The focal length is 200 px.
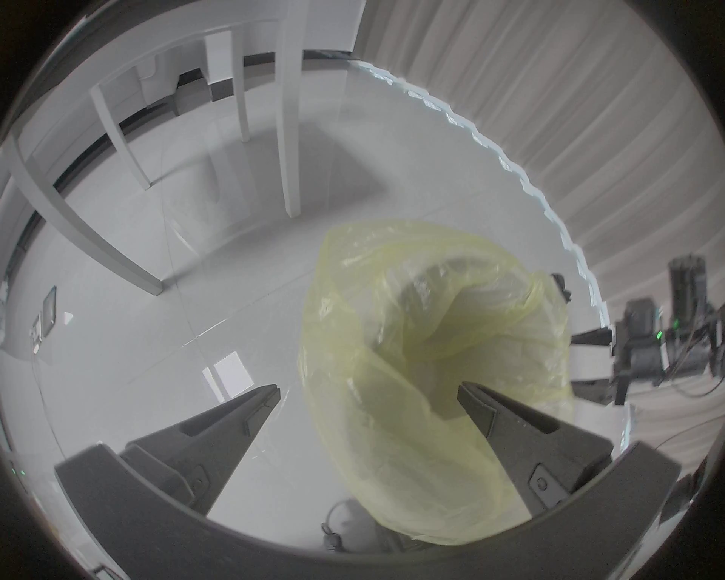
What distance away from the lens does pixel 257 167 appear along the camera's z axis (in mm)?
429

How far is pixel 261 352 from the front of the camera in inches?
11.83

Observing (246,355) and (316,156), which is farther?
(316,156)

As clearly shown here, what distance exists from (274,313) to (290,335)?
4.9cm

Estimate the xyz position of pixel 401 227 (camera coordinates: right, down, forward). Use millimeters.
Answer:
(93, -155, 452)

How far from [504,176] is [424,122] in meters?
0.480

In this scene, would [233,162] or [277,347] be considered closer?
[277,347]

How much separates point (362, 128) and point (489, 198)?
1.795 feet

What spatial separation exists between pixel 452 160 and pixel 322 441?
96.8 cm

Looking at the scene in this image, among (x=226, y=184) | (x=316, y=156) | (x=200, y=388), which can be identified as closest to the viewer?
(x=200, y=388)

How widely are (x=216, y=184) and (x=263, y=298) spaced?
1.140 ft

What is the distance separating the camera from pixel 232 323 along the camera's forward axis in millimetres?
303

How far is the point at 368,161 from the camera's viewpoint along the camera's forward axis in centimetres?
52.2

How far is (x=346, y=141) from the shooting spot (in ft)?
1.771

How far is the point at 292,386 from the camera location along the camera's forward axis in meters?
0.294

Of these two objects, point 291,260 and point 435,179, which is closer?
point 291,260

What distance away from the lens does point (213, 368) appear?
0.271 metres

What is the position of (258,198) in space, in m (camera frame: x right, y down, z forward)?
(-0.243, -0.216, 0.397)

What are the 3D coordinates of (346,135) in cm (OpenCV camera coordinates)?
(-5.3, -53.1, 55.4)

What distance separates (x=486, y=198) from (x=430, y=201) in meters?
0.302

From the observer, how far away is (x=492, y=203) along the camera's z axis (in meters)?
0.613

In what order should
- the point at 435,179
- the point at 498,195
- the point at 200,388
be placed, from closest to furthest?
the point at 200,388 → the point at 435,179 → the point at 498,195

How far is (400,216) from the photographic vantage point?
1.534 ft
